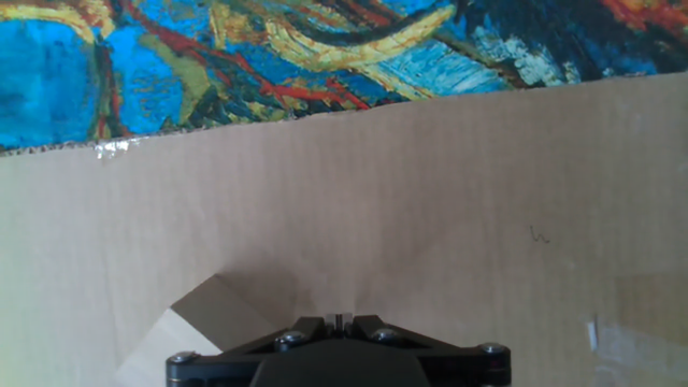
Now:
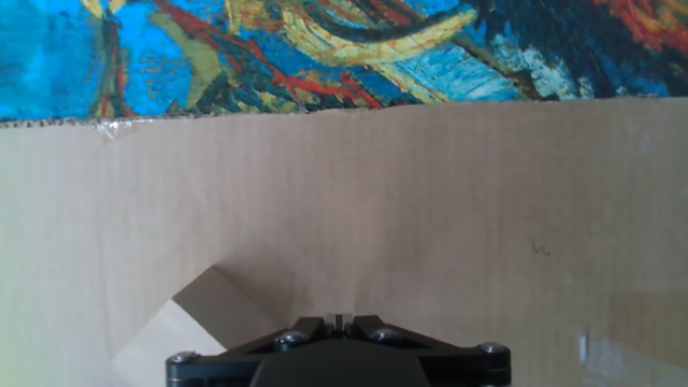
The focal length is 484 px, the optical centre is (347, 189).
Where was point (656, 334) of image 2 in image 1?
[667, 317]
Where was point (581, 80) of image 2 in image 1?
[565, 64]
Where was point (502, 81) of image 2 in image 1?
[486, 72]
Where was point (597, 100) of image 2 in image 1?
[584, 83]
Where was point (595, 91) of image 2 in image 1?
[581, 75]
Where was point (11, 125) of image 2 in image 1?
[14, 152]
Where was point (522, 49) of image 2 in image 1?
[504, 40]
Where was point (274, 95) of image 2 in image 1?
[263, 104]
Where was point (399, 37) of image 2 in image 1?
[380, 37]
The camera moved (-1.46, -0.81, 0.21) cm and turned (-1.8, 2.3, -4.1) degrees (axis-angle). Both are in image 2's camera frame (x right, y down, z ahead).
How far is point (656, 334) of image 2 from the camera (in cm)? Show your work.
Match in image 1: (667, 317)
Lens distortion: small
Without the rotation = (667, 317) rotated by (1.8, -2.3, 4.1) degrees = (628, 319)
Disparity in x = 628 - 656 = -28 px
Pixels from centre = 628 - 347 = 281 px
Depth = (focal length * move right - pixels from centre * move ahead) / disparity = (484 * (-1.46) - 281 * 0.21) / (-28) = (-706.64 - 59.01) / (-28) = -765.65 / (-28) = 27.3 cm
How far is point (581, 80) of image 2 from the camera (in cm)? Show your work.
Match in image 1: (565, 64)
Lens distortion: small
Without the rotation = (565, 64) rotated by (1.8, -2.3, 4.1) degrees = (552, 65)
Disparity in x = 552 - 581 = -29 px
Pixels from centre = 552 - 347 = 205 px
Depth = (focal length * move right - pixels from centre * move ahead) / disparity = (484 * (-1.46) - 205 * 0.21) / (-29) = (-706.64 - 43.05) / (-29) = -749.69 / (-29) = 25.9 cm
